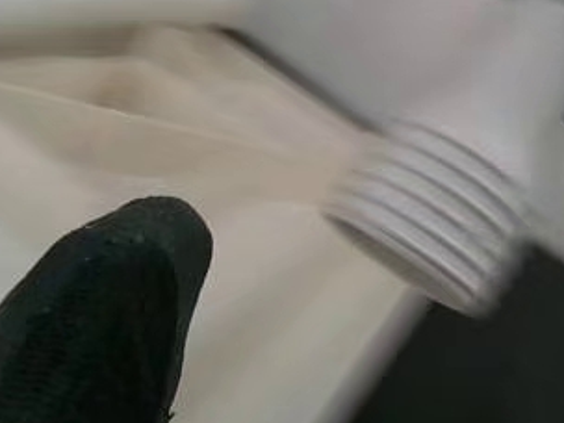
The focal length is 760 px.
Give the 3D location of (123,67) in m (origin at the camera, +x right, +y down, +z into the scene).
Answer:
(-0.101, -0.093, 0.509)

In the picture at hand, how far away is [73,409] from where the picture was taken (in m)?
0.07

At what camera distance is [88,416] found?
0.07m

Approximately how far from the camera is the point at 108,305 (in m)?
0.08

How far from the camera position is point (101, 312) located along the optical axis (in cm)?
7.6

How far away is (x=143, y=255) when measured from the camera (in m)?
0.08

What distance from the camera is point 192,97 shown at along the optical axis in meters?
0.52

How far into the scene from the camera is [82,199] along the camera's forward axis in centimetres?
32.0

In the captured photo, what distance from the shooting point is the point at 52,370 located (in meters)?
0.07

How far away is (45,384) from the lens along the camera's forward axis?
0.07m

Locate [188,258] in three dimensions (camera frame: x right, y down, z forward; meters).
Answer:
(-0.011, 0.005, 0.094)
